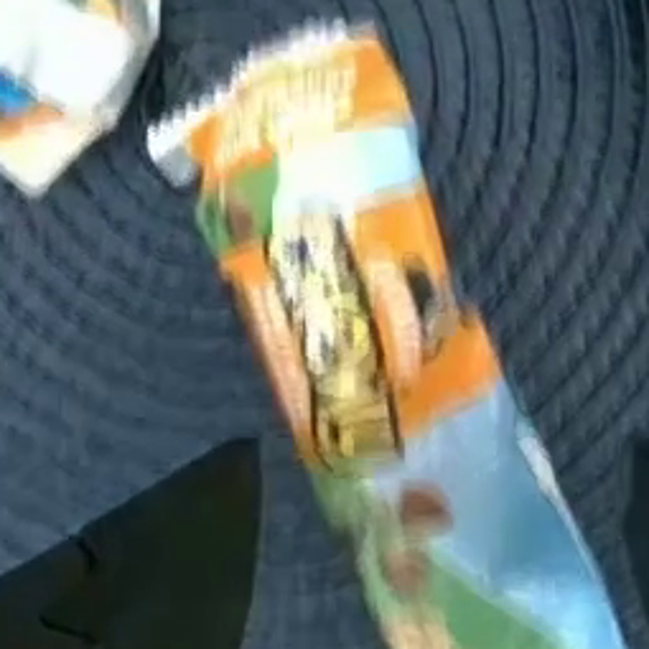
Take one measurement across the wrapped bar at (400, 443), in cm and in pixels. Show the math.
True span ≈ 2.8 cm
Opposite edges: (314, 483), (511, 392)
Span in the image = √((511 - 314)² + (483 - 392)²) = 217 px
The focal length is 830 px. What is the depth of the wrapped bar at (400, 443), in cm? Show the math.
Distance = focal length × true span / span in the image = 830 × 2.8 / 217 = 10.7 cm
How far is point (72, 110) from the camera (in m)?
0.111
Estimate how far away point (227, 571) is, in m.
0.088
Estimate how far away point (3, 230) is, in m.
0.125
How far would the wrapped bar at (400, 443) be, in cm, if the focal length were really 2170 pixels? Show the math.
Distance = focal length × true span / span in the image = 2170 × 2.8 / 217 = 28.0 cm
